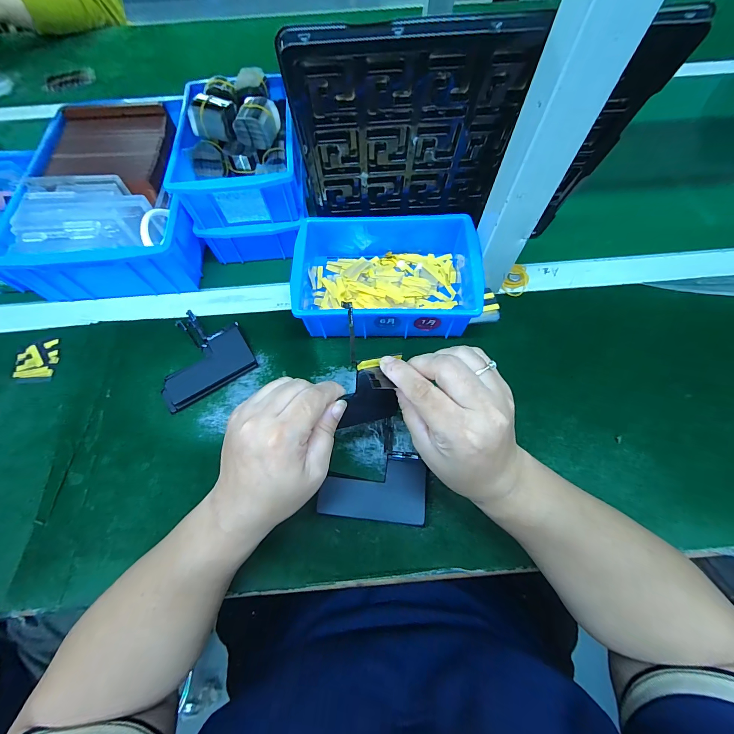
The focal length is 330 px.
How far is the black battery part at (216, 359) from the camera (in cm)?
37.9
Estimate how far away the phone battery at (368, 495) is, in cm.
29.7
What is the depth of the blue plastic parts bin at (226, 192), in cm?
39.1
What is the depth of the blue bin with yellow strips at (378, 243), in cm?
38.8
